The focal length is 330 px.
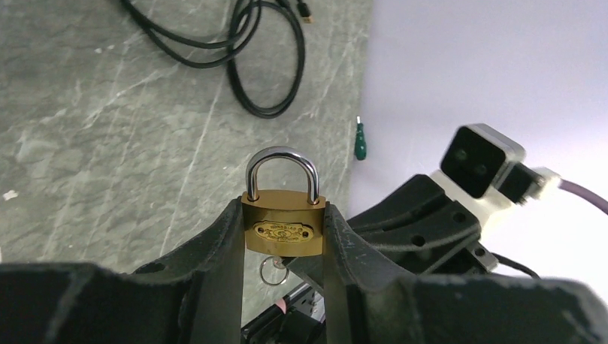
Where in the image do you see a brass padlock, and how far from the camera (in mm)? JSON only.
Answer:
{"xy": [283, 229], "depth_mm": 137}

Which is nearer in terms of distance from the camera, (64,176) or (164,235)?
(64,176)

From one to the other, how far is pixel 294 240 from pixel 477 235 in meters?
0.129

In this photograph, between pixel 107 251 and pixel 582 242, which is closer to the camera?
pixel 107 251

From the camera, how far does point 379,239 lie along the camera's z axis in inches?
7.28

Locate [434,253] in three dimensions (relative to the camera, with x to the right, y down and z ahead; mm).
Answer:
(79, 49, 196)

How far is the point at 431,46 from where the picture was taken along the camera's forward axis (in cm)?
66.1

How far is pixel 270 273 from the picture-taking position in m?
0.521

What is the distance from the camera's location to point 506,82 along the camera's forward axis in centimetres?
60.0

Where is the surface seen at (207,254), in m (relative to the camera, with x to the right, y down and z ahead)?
(-0.026, 0.022, 0.087)

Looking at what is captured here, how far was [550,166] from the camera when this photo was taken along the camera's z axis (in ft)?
1.905

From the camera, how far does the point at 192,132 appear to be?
1.118 ft

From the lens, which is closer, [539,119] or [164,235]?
[164,235]

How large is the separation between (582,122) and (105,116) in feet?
2.298

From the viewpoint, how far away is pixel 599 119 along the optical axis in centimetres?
53.8

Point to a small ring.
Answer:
(271, 270)

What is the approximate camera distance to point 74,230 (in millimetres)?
259

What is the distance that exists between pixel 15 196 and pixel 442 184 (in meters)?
0.304

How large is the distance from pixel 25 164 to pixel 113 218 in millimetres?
80
